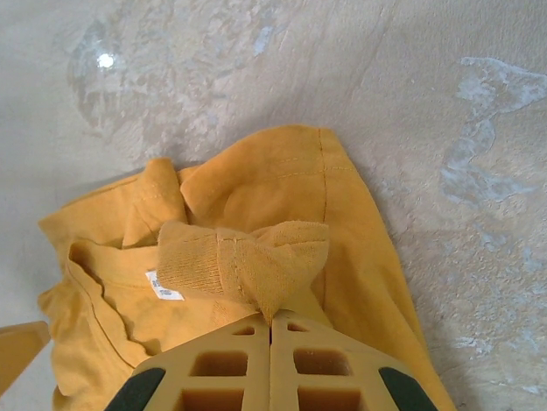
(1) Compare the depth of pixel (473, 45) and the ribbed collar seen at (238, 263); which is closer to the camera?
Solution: The ribbed collar seen at (238, 263).
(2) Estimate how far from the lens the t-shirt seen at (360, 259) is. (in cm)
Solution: ~14.3 centimeters.
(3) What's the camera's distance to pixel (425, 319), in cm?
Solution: ~15.2 centimeters.
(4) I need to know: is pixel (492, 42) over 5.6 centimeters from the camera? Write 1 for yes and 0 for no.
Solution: 1
